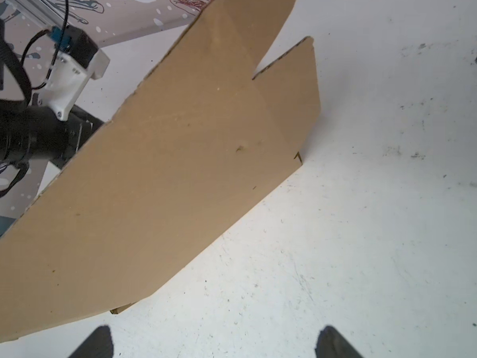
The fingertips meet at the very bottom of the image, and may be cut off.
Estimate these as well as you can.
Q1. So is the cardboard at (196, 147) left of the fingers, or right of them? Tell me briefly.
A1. The cardboard at (196, 147) lies to the gripper's left.

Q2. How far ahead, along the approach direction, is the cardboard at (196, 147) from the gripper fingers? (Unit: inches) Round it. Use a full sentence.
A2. The fingertips would draw level with the cardboard at (196, 147) after a forward move of 5 inches.

